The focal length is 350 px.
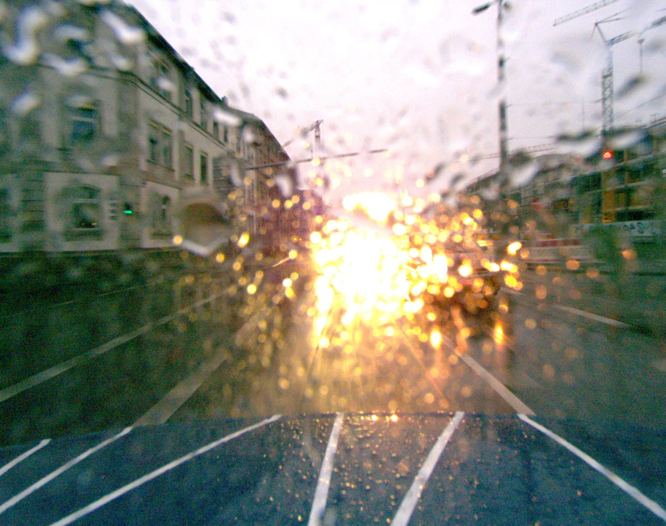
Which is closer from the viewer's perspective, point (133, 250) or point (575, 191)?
point (575, 191)

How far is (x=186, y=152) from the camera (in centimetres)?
2212

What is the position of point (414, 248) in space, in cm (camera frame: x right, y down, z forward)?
(246, -46, 1048)

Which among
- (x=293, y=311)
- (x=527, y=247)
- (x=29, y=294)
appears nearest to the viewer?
(x=293, y=311)

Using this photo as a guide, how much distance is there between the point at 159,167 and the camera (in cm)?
1857

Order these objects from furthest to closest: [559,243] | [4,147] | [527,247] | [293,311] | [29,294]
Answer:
[4,147], [527,247], [559,243], [29,294], [293,311]

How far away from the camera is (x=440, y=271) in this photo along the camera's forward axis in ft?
27.4

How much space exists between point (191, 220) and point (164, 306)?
6546mm

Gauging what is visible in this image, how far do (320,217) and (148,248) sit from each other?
182 ft

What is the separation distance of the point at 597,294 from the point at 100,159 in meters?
21.1

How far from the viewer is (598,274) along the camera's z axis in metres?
11.5

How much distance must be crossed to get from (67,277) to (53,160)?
505cm

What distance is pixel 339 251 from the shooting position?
16.7 m

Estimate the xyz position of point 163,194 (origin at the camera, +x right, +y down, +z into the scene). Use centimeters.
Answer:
(-919, -376, 1917)

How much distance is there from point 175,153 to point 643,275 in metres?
22.2

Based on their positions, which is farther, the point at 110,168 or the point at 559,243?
the point at 110,168

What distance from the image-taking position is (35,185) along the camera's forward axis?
48.4 ft

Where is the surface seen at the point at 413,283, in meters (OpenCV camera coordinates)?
(2.07, 0.51, 9.07)

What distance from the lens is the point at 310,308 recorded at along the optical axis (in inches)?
333

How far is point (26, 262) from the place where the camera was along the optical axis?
589 inches

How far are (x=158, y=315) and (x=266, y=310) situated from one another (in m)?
13.6

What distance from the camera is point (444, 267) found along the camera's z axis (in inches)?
327

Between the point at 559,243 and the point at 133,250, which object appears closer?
the point at 559,243
